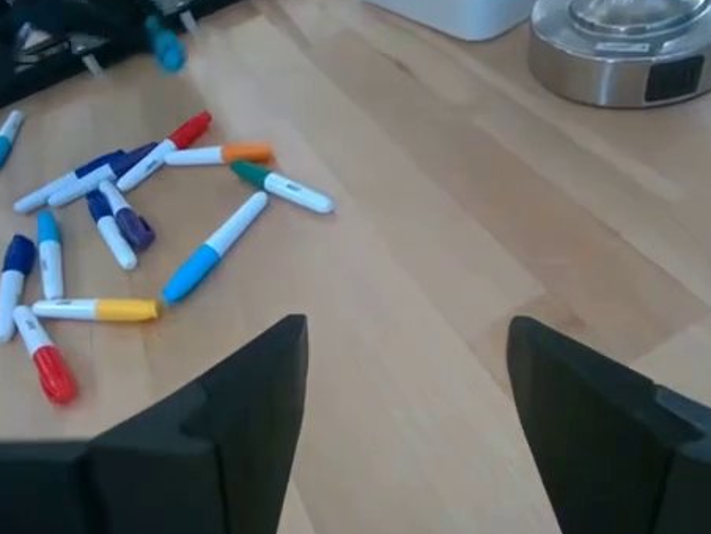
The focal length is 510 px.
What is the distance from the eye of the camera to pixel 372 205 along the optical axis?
0.302 metres

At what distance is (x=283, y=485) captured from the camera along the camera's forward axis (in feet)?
0.293

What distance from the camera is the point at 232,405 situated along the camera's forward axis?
0.069 meters

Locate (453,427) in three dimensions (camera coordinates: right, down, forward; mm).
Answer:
(40, 66, 210)

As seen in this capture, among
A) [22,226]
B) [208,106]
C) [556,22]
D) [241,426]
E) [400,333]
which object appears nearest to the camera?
[241,426]

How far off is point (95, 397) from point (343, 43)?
12.97 inches

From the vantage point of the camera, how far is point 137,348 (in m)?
0.275

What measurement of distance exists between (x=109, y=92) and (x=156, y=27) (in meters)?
0.107

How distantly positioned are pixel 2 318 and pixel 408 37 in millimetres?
350

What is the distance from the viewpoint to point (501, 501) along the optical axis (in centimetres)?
18.9

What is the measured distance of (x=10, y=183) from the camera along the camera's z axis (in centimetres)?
41.4

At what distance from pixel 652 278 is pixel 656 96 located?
0.127 metres

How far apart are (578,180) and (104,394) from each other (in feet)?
0.896

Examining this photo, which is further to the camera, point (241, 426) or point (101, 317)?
point (101, 317)

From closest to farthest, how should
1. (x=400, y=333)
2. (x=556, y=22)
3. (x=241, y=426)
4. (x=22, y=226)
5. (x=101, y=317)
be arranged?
(x=241, y=426), (x=400, y=333), (x=101, y=317), (x=556, y=22), (x=22, y=226)

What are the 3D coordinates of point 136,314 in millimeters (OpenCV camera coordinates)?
(-118, 25, 279)

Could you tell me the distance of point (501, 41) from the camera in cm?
37.9

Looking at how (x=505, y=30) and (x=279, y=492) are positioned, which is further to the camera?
(x=505, y=30)

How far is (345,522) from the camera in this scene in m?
0.198

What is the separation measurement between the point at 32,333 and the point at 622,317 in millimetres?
303

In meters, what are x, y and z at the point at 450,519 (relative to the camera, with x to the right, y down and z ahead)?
(0.035, 0.093, 0.190)

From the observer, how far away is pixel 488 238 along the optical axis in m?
0.267
